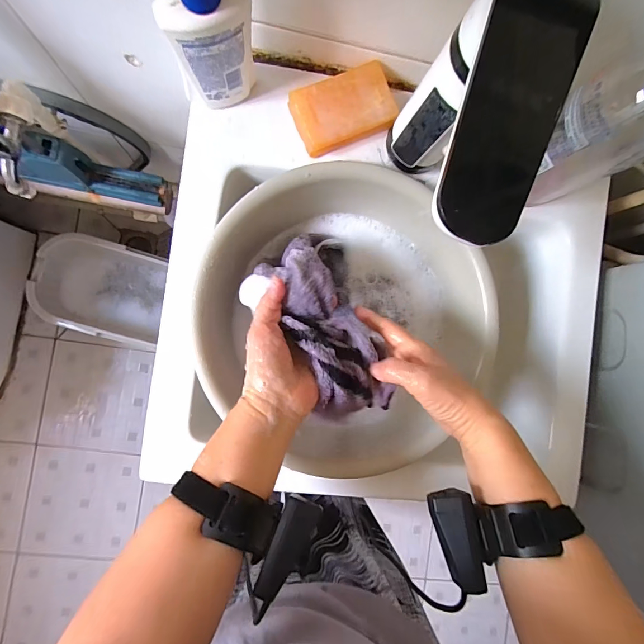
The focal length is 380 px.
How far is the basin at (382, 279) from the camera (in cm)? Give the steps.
Endpoints: (344, 161), (344, 477)
True span: about 36.6 cm
Span in pixels = 477 - 161 = 316 px
Distance from the camera = focal length * true span / span in pixels = 380 * 36.6 / 316 = 44.0 cm
